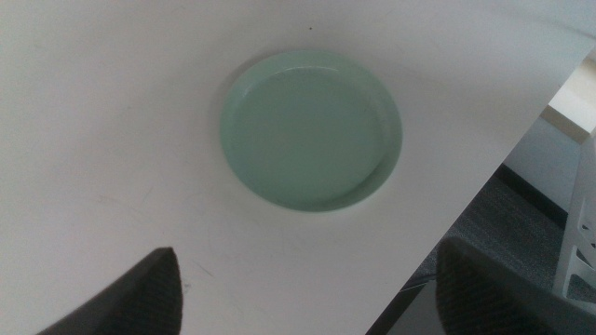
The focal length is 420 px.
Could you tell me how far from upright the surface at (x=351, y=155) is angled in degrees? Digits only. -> 88
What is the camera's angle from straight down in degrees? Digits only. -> 27
